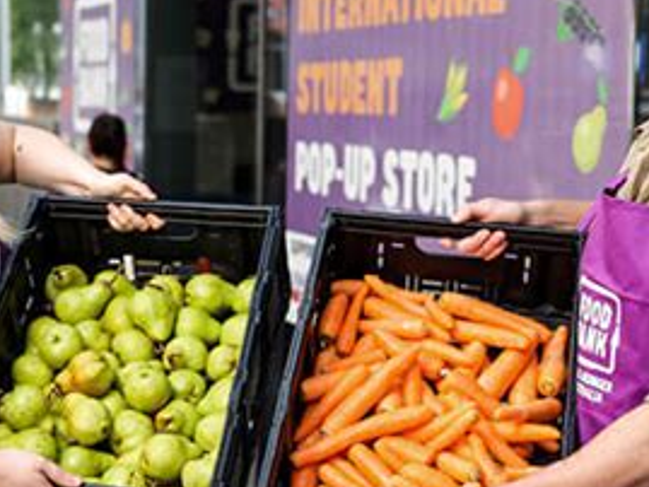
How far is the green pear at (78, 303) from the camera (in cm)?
249.4
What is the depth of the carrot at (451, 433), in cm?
225.0
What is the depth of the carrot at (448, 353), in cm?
239.6
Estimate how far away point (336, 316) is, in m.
2.482
